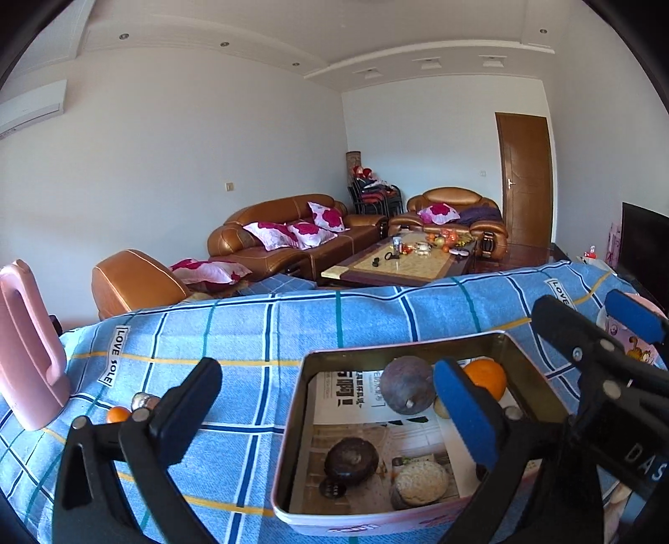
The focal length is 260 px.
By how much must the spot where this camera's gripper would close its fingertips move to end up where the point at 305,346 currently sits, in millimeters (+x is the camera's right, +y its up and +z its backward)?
(-23, -29, -135)

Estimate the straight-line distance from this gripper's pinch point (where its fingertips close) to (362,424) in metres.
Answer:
0.108

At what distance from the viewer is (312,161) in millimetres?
3431

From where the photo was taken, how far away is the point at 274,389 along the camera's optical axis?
0.241 meters

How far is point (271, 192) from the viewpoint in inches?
114.70

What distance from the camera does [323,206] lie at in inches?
122.95

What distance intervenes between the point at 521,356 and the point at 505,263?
3133 mm

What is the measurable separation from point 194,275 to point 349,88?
4276mm

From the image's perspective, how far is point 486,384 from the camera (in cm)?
17.0

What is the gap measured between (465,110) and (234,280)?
4111 millimetres

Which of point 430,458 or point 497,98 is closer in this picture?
point 430,458

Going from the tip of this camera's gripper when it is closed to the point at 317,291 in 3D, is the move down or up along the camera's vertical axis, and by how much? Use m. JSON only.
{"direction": "up", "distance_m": 0.028}

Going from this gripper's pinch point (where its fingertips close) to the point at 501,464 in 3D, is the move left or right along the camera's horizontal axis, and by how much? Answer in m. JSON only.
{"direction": "right", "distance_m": 0.046}

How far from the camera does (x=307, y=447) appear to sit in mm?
176

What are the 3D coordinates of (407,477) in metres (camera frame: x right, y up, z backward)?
(0.048, -0.114, -0.116)

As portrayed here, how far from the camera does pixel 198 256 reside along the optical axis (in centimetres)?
226.4

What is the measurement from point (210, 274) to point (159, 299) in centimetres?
45.2

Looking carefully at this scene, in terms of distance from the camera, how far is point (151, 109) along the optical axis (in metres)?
1.517

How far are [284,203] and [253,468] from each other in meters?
2.914

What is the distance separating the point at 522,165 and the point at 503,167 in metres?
0.337

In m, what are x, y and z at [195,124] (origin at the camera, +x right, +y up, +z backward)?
(-1.321, 1.612, -1.937)

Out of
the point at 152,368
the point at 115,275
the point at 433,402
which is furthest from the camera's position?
the point at 115,275

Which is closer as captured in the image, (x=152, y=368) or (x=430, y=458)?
(x=430, y=458)

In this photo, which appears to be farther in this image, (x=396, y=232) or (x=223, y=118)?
(x=396, y=232)

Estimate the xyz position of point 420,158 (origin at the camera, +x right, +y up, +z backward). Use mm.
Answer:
(1507, 2046, -3560)

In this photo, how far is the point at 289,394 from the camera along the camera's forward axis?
9.34 inches

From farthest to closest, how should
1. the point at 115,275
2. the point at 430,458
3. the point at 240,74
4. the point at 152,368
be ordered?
the point at 240,74 > the point at 115,275 > the point at 152,368 > the point at 430,458
